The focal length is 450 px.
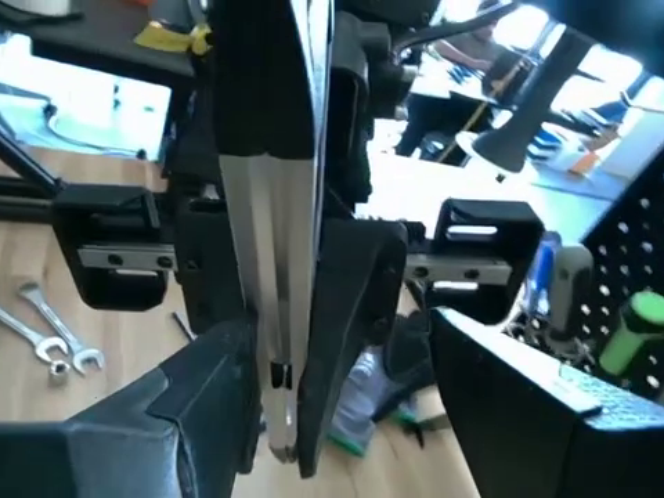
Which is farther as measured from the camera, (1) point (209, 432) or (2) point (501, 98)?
(2) point (501, 98)

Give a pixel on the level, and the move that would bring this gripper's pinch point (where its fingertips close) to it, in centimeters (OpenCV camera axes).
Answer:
(274, 237), offset (-1.6, -2.1, -1.1)

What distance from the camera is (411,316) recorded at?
665 mm

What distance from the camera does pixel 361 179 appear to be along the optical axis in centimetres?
18.1

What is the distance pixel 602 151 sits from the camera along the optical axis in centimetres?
463.4

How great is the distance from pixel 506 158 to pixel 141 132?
176.9 centimetres

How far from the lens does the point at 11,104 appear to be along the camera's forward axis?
6.541ft

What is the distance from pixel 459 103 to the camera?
2394 millimetres

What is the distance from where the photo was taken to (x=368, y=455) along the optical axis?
0.491 metres

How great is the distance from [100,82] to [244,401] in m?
2.682

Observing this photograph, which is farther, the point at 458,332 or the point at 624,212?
the point at 624,212

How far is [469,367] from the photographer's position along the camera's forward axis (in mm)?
87

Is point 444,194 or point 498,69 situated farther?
point 498,69

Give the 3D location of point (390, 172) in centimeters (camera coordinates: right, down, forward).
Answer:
(15.9, -21.0, 124.0)

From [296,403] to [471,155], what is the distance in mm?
2028

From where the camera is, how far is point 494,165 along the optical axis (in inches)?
78.60

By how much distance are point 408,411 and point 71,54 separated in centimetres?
79.1

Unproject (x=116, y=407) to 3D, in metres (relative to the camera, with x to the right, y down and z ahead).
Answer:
(-0.030, 0.022, 0.060)
